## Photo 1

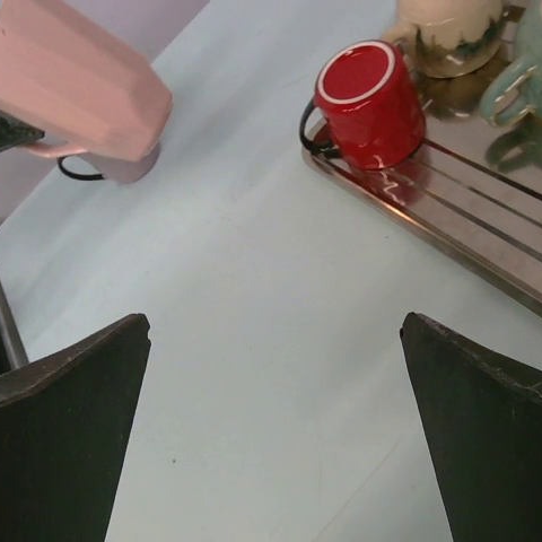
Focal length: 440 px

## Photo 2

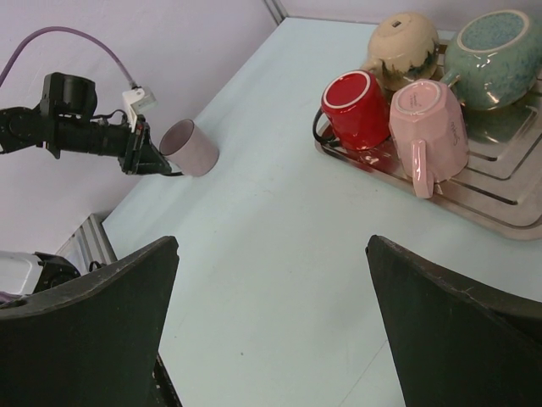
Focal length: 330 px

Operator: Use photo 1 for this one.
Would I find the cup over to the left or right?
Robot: left
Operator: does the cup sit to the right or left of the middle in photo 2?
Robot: right
